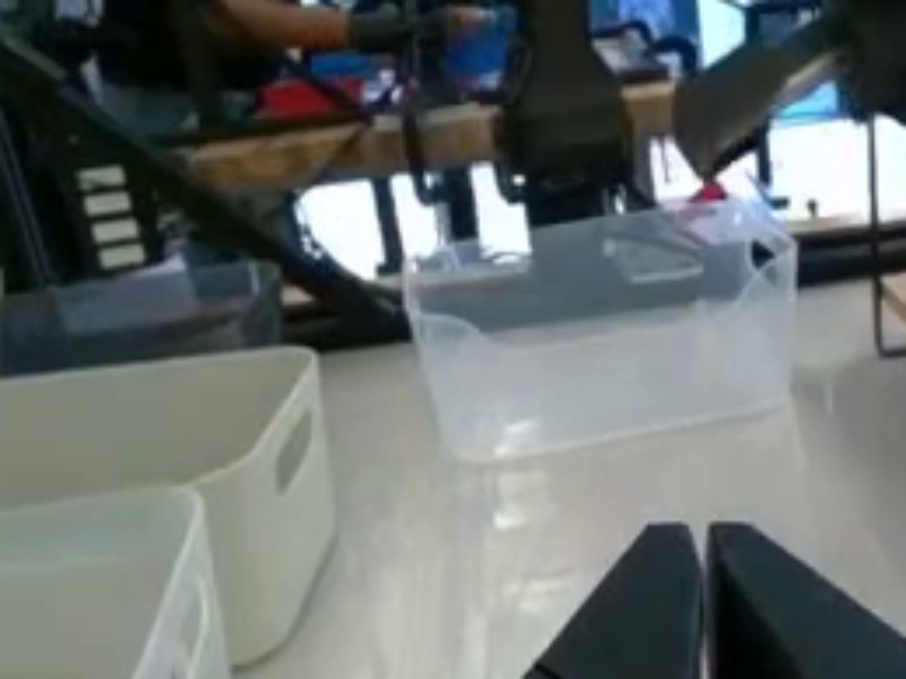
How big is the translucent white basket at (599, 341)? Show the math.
Physical span ≈ 18.7 cm
Opposite edges: (421, 363), (793, 295)
Span in the image = sqrt((793 - 421)^2 + (363 - 295)^2) = 378 px
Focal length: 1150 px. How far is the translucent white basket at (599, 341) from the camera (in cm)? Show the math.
Distance from the camera = focal length * physical span / span in the image = 1150 * 18.7 / 378 = 56.9 cm
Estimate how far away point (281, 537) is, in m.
0.444
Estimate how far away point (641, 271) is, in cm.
59.8
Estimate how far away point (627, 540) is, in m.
0.495
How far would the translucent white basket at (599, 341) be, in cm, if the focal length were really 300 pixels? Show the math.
Distance from the camera = focal length * physical span / span in the image = 300 * 18.7 / 378 = 14.8 cm
